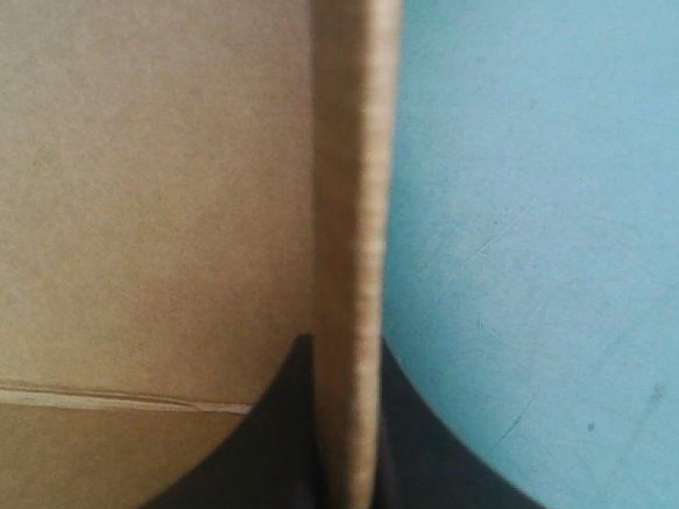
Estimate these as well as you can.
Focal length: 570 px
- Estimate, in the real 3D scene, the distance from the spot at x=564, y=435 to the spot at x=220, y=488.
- ~0.284 meters
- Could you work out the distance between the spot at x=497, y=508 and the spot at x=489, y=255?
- ~0.265 meters
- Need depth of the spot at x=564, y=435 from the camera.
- ~0.311 meters
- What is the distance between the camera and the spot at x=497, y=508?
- ~0.066 meters
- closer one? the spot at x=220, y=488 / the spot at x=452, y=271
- the spot at x=220, y=488
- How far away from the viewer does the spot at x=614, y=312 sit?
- ~0.312 meters
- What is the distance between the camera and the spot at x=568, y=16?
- ~0.324 meters
